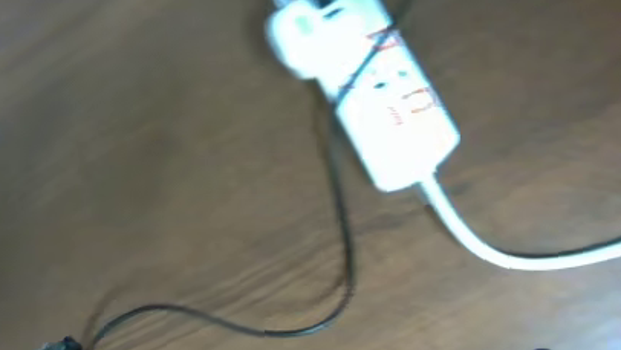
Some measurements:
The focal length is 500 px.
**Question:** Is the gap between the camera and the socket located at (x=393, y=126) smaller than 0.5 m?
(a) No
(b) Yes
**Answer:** (b)

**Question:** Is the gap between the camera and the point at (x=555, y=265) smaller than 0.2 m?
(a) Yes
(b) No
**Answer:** (b)

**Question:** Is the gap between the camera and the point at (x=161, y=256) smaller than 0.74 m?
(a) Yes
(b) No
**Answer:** (a)

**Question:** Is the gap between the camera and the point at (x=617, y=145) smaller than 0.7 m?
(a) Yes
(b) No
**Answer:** (a)

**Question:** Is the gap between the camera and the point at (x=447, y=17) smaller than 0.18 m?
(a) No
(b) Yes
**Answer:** (a)

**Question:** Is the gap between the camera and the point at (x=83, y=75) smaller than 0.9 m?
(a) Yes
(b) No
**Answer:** (a)

